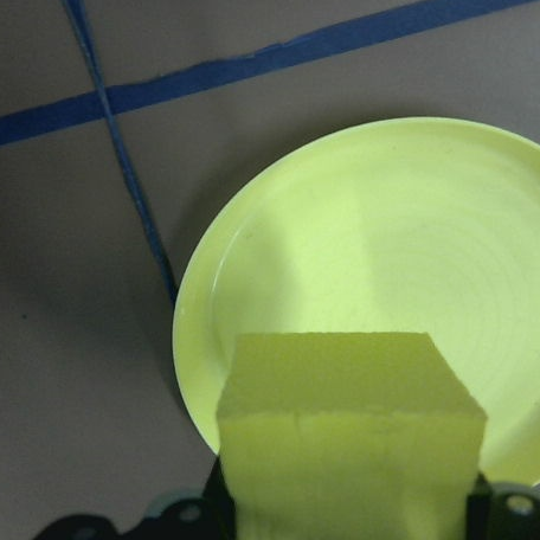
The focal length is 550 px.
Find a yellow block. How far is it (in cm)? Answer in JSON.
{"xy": [348, 438], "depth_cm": 11.1}
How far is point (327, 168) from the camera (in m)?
0.220
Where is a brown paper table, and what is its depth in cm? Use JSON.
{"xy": [23, 327], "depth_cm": 24.5}
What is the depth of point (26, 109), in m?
0.212
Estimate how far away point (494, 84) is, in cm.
21.2
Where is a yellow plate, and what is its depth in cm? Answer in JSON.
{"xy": [506, 257], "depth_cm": 23.5}
